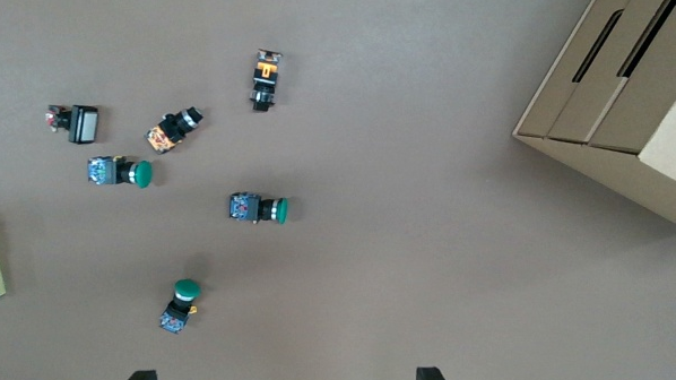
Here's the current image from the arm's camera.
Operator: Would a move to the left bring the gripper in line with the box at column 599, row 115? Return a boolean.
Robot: false
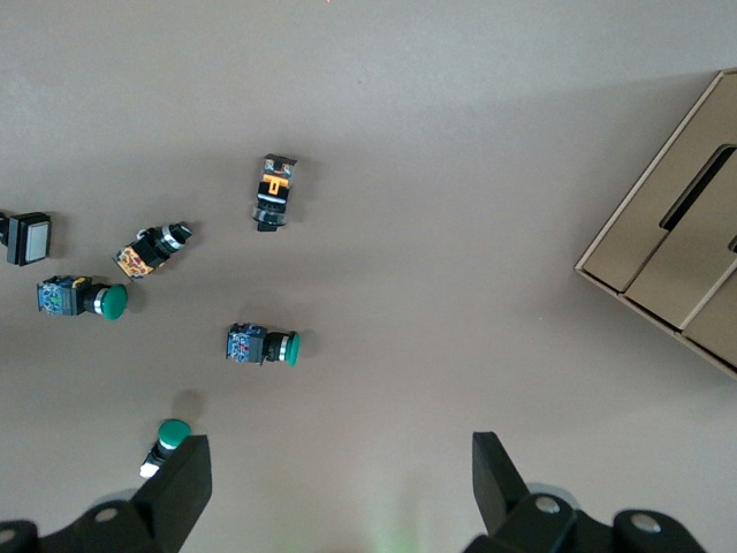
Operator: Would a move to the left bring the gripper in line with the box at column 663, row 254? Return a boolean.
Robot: false
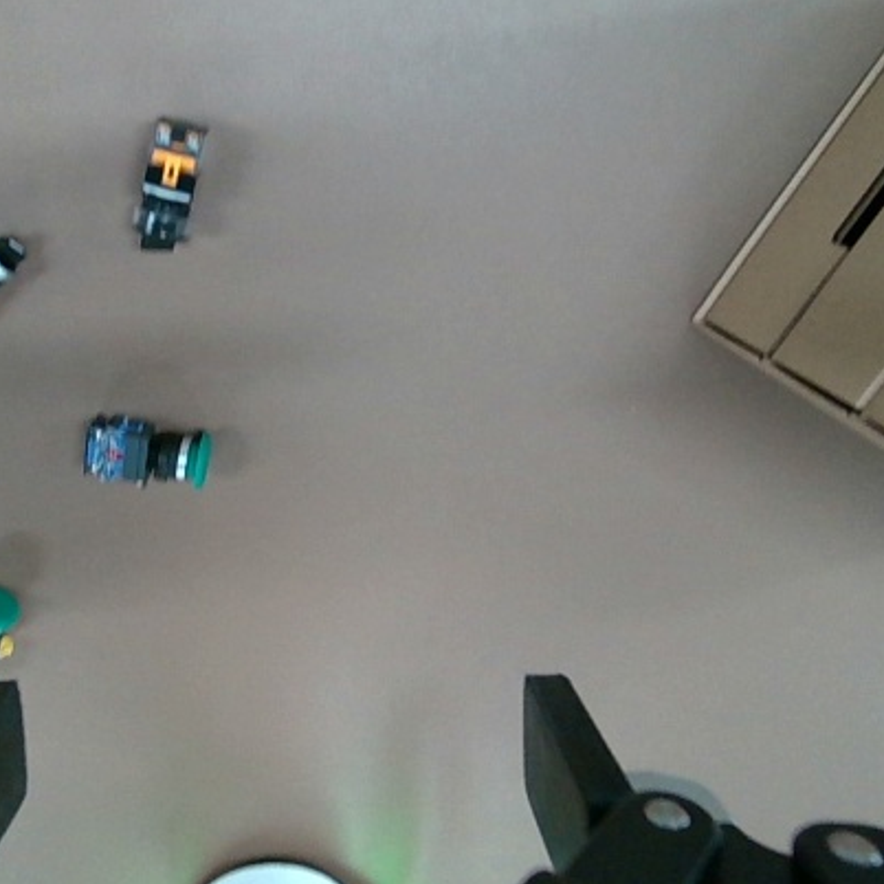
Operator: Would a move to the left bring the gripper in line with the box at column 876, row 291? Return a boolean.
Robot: false
